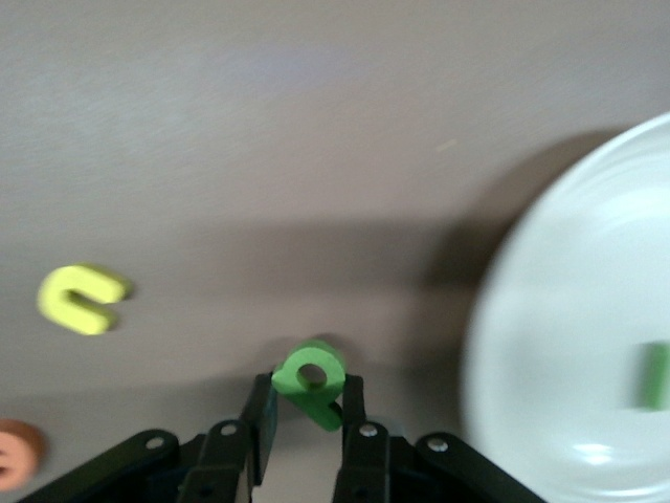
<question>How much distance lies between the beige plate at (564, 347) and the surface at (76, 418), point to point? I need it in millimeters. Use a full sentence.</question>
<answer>A string stretched from the beige plate at (564, 347) to the surface at (76, 418) would measure 208mm.</answer>
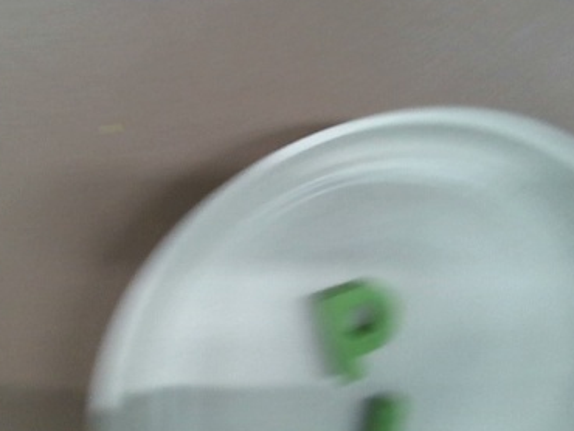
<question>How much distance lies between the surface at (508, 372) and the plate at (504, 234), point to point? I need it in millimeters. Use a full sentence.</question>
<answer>A string stretched from the surface at (508, 372) to the plate at (504, 234) would measure 52mm.</answer>
